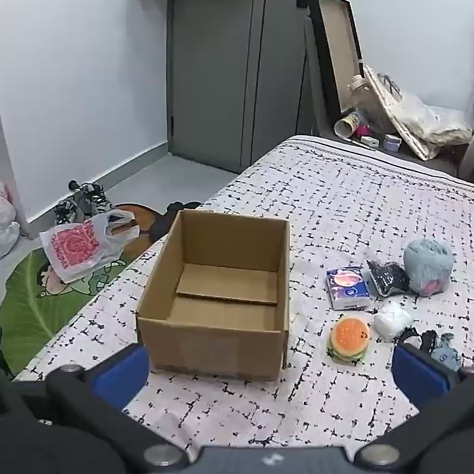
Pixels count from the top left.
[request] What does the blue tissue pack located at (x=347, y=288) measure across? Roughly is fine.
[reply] 55 millimetres
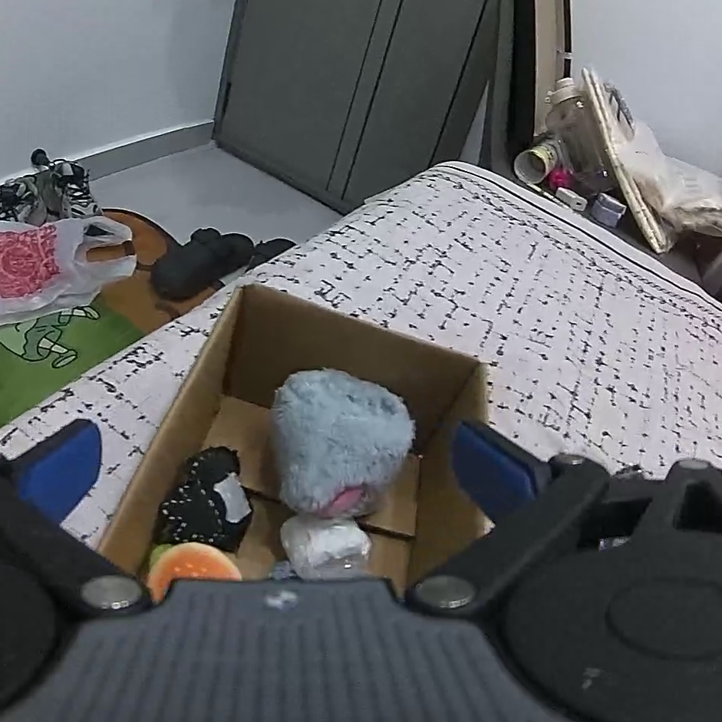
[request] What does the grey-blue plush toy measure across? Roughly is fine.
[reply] 74 millimetres
